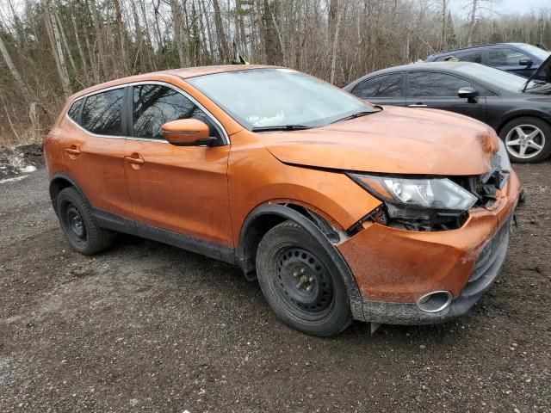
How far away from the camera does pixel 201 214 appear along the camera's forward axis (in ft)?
10.5

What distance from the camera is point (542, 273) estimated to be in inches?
127

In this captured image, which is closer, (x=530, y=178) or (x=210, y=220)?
(x=210, y=220)

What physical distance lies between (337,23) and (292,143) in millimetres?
13173

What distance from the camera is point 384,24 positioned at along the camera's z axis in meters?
23.5

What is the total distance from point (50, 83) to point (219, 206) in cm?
1536

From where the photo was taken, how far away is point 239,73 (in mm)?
3604

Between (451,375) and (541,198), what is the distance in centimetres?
315

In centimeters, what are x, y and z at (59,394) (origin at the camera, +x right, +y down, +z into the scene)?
(-126, 110, 259)

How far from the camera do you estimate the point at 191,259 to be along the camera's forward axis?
13.7 feet

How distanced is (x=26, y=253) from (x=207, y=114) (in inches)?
123

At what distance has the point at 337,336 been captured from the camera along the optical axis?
2.79 m

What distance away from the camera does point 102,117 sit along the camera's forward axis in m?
4.07

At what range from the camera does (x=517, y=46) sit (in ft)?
32.1

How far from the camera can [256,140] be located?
281cm

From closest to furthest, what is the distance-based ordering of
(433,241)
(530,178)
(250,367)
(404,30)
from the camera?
(433,241)
(250,367)
(530,178)
(404,30)

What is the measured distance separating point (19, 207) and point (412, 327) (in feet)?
20.7

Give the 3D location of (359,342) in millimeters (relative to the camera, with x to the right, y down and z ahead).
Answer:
(513, 834, 2723)

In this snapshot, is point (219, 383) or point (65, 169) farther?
point (65, 169)

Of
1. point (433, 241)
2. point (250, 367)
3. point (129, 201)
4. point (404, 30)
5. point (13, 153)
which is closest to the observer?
point (433, 241)

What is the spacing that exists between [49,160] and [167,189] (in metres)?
2.03

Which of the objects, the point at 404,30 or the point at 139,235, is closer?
the point at 139,235

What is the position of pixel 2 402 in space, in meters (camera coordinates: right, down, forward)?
(-1.59, 1.14, 2.59)
